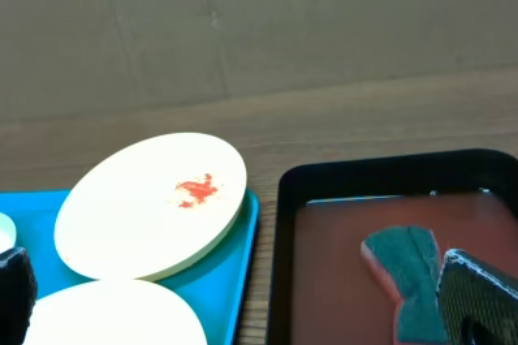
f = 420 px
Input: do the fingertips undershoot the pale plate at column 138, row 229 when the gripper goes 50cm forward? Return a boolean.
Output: false
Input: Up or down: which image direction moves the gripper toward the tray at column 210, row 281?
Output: down
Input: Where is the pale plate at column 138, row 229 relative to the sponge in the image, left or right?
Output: left
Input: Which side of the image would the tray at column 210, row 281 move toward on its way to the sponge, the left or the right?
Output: right
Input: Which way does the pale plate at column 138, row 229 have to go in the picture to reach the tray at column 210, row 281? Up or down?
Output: down
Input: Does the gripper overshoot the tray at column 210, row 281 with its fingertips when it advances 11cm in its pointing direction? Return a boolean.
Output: false
